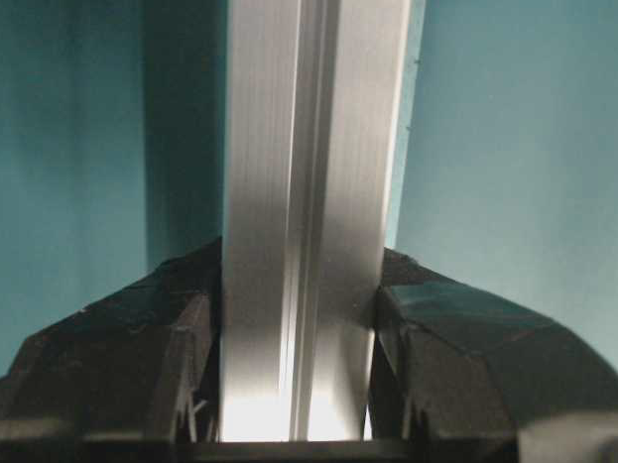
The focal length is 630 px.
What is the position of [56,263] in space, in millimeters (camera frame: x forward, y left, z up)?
(204, 82, -10)

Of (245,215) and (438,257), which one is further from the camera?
(438,257)

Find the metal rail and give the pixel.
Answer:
(313, 220)

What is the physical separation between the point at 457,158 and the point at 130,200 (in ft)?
0.339

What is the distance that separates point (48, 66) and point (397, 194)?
0.366ft

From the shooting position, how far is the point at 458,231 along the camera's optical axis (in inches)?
8.14

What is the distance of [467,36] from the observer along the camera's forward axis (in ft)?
0.603

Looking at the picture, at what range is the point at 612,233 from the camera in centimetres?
20.9

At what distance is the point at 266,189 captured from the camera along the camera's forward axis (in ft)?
0.368

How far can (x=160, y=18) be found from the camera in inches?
7.01

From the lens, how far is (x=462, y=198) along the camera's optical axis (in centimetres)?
20.3

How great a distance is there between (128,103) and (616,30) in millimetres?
145

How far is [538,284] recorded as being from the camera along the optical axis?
21.5 centimetres

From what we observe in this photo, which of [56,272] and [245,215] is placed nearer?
[245,215]

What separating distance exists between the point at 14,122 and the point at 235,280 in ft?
0.363

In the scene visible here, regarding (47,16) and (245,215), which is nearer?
(245,215)

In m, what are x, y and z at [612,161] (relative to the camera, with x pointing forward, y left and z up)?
(0.200, -0.096, 0.022)

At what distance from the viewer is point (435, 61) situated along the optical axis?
0.186 meters
